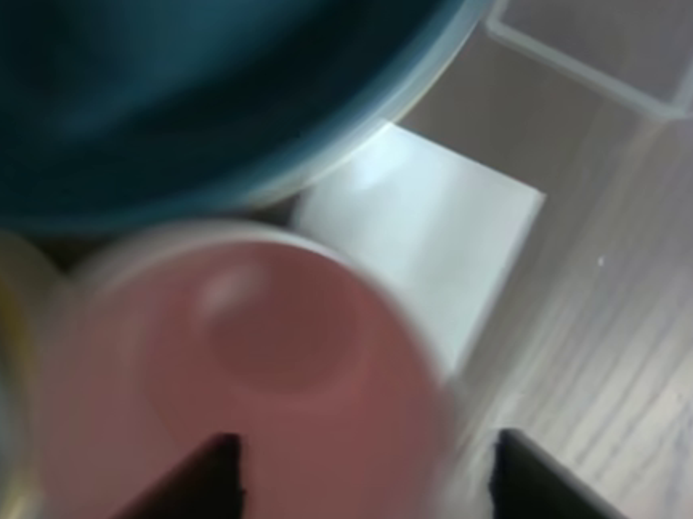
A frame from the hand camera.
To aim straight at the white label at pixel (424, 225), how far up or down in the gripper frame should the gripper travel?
up: 10 mm
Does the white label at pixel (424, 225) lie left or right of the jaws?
right
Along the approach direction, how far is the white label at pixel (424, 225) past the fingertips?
94 mm
